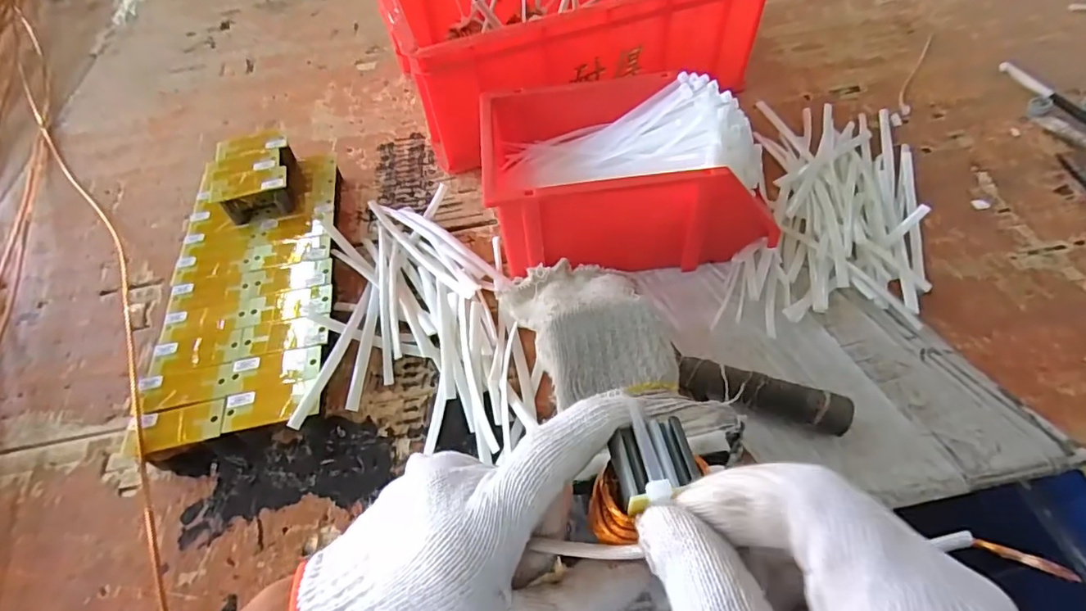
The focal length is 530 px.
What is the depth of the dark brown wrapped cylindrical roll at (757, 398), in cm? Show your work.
Endpoints: (679, 373), (853, 419)
Actual span: about 13.4 cm
Span in the image = sqrt((853 - 679)^2 + (419 - 373)^2) = 180 px
Distance from the camera = focal length * actual span / span in the image = 530 * 13.4 / 180 = 39.5 cm
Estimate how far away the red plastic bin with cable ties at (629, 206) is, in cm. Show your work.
Endpoints: (482, 200), (763, 200)
Actual span: about 25.6 cm
Span in the image = 763 - 482 = 281 px
Distance from the camera = focal length * actual span / span in the image = 530 * 25.6 / 281 = 48.3 cm
